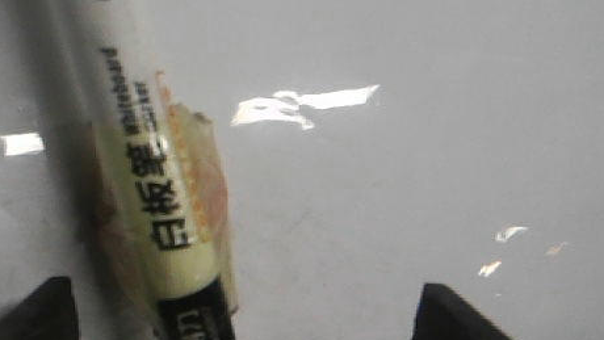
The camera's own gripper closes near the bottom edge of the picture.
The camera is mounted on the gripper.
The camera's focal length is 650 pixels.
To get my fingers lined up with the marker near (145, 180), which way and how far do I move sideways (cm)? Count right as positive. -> -1.7
